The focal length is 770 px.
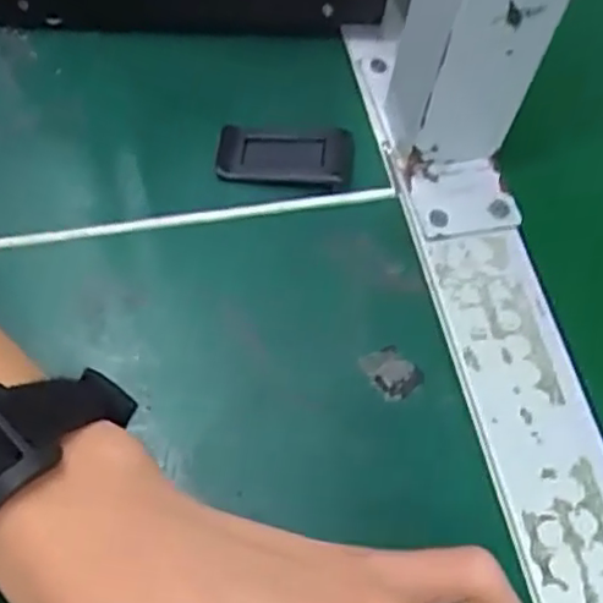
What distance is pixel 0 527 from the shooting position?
190 mm

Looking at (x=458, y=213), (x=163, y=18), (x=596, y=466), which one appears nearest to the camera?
(x=596, y=466)

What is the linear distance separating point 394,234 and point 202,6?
140mm

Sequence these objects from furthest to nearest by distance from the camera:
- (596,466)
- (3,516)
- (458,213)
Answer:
1. (458,213)
2. (596,466)
3. (3,516)

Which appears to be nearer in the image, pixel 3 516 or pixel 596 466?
pixel 3 516

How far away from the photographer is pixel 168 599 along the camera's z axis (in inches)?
7.18

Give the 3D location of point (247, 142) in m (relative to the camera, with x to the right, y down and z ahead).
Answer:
(-0.023, -0.066, 0.329)

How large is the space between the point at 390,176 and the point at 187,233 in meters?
0.086

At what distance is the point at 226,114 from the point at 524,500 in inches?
7.82

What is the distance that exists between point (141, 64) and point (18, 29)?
0.196ft

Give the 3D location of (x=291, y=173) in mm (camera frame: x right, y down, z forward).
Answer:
(-5, -52, 320)

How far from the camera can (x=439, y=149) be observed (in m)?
0.318

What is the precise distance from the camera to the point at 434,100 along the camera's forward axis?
11.62 inches

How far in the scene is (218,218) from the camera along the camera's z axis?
1.017 feet

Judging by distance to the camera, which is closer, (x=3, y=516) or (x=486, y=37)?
(x=3, y=516)

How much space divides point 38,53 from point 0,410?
20.4cm

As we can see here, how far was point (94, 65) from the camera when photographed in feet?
1.136

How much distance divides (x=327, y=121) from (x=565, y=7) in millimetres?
97

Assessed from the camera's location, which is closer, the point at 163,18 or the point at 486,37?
the point at 486,37

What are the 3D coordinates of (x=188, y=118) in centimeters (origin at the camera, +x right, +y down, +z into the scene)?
(-5.0, -8.0, 33.8)

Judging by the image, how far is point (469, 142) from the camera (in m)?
0.320

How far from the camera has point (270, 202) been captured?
0.312 meters

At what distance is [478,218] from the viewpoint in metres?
0.318
